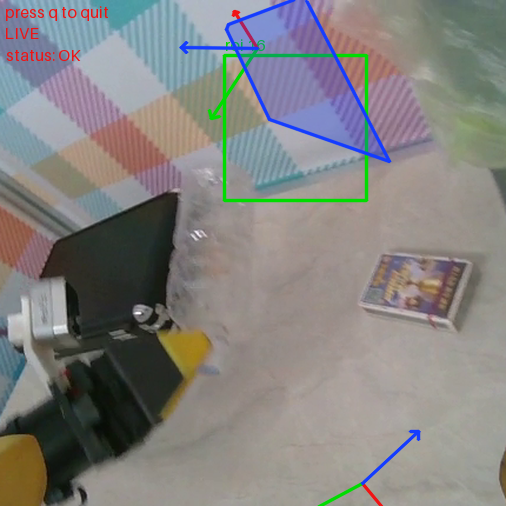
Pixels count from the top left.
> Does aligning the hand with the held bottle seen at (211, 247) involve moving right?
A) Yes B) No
B
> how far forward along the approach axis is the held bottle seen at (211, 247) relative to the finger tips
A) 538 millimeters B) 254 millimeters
B
